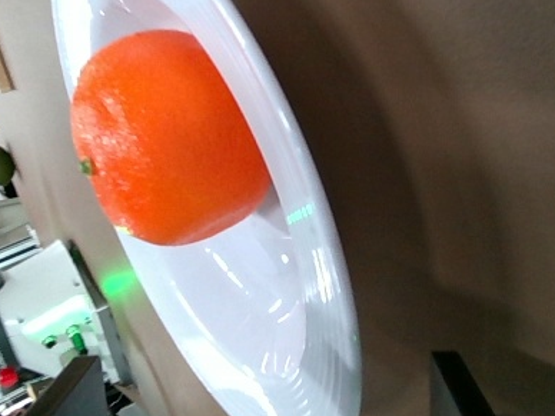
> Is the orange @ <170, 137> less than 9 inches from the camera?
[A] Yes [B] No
[A] Yes
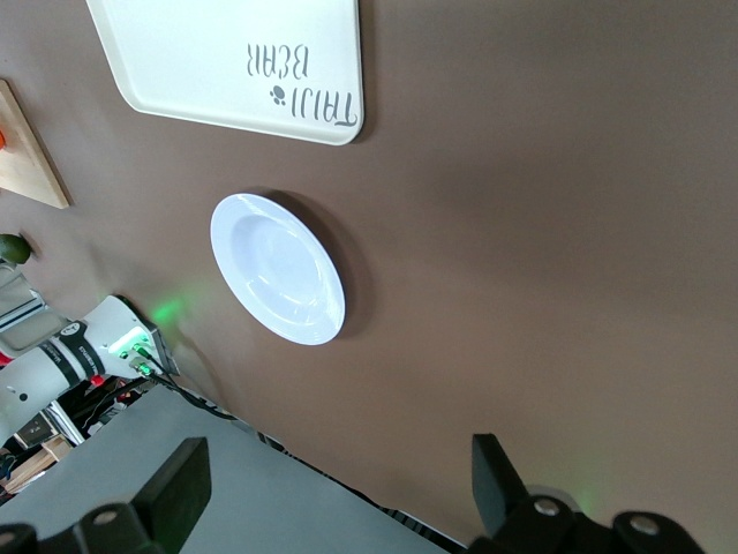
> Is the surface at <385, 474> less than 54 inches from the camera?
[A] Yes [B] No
[A] Yes
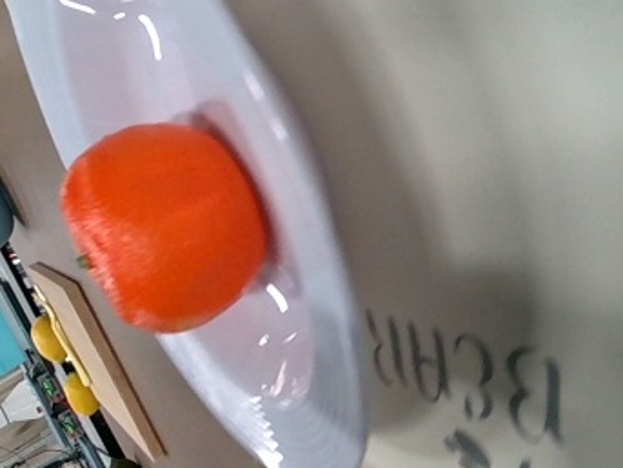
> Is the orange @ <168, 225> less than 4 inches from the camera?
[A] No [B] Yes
[A] No
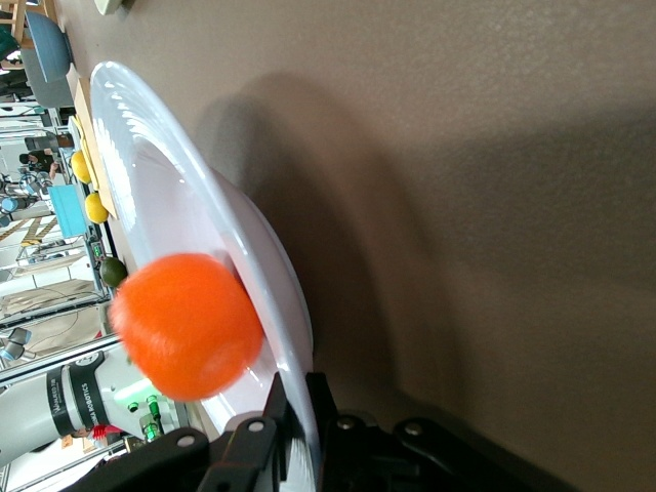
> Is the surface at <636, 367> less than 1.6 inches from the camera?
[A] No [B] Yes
[A] No
